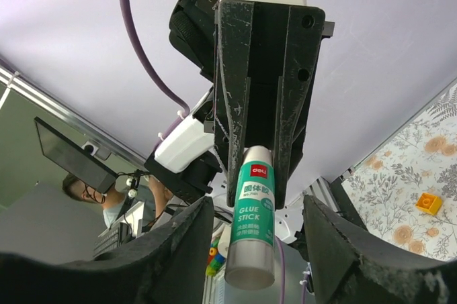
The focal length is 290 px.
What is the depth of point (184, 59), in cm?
71.2
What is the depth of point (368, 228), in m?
0.635
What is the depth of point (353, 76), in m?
0.763
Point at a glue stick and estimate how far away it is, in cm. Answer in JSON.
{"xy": [249, 268], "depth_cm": 10.8}
